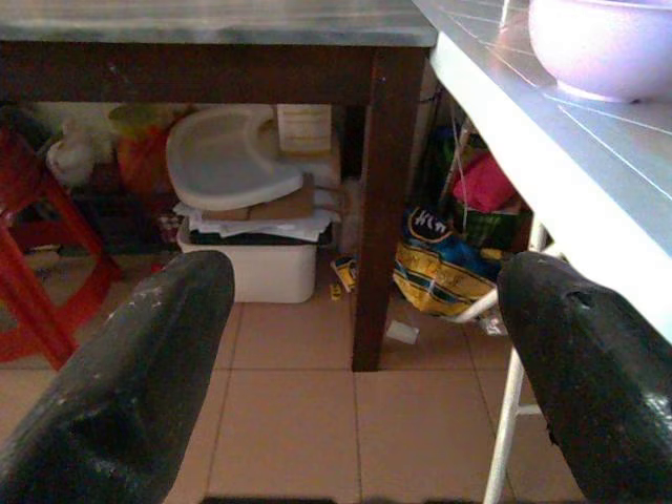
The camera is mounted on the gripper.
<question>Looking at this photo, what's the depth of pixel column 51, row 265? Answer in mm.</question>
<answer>1043 millimeters</answer>
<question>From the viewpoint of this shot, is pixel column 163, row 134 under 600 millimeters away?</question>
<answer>No</answer>
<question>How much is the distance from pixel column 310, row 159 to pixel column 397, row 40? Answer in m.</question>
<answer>0.560 meters</answer>
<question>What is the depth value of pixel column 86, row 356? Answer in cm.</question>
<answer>6.1 centimeters</answer>
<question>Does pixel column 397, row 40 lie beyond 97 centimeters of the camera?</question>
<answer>No</answer>
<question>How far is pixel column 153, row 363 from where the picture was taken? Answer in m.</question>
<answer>0.061 meters</answer>
